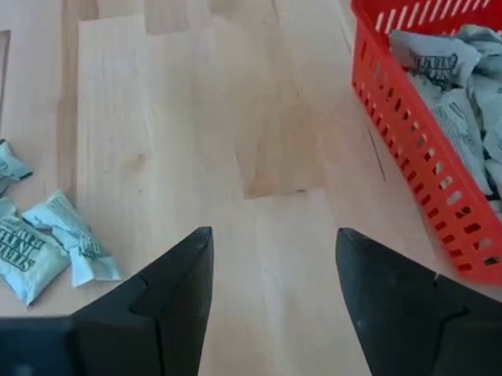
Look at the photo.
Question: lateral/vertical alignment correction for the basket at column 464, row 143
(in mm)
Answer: right: 91; up: 15

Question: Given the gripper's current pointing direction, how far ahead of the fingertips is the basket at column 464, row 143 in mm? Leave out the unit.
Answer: 64

